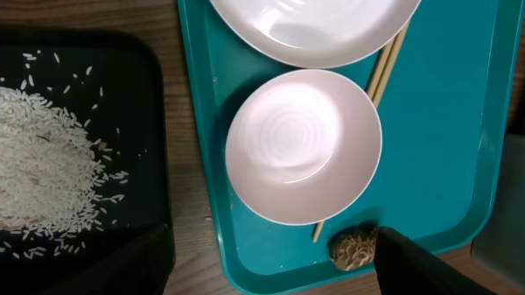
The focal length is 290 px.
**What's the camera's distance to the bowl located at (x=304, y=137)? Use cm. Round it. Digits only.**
25

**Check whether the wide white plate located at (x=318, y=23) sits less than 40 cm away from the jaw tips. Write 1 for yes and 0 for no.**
1

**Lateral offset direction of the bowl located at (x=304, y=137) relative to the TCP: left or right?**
right

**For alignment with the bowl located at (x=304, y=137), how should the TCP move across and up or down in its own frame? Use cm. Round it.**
right 3; down 4

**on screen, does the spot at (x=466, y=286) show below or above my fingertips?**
below

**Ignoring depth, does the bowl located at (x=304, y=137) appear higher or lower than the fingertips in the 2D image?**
higher

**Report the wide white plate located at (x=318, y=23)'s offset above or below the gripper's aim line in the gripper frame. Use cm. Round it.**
up 5

